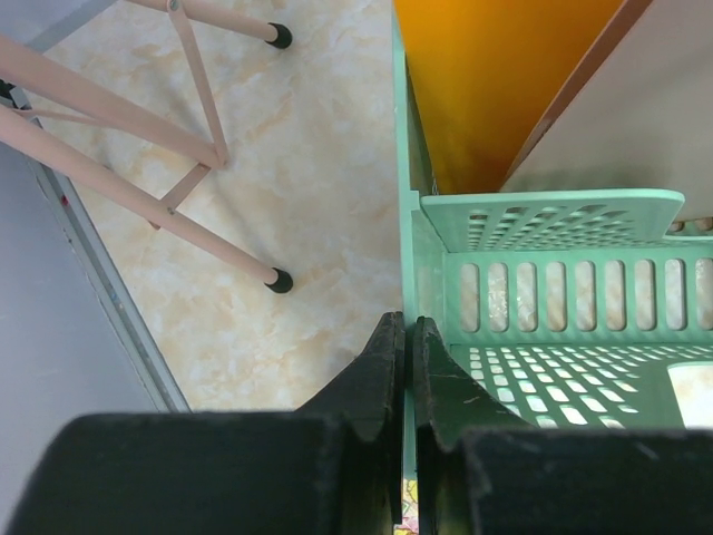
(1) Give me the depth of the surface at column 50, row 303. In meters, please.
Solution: 0.479
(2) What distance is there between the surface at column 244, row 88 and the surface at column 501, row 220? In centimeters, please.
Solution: 34.3
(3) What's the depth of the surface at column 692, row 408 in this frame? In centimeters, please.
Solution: 35.9
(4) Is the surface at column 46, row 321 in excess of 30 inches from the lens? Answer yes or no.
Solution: No.
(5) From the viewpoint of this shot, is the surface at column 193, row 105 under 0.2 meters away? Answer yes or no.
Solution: No.
